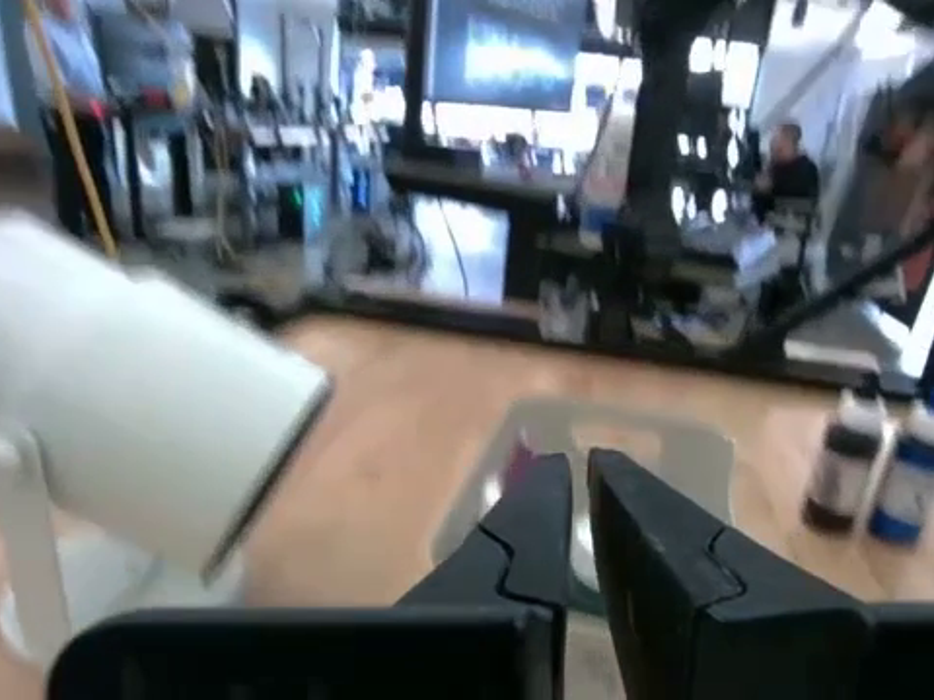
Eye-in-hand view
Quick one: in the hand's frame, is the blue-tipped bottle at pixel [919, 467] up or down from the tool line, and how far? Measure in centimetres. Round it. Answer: Shift 15cm down.
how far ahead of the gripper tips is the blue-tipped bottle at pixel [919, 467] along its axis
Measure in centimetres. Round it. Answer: Looks like 26cm.
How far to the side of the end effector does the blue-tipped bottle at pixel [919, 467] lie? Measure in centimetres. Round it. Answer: 25cm to the right, approximately.
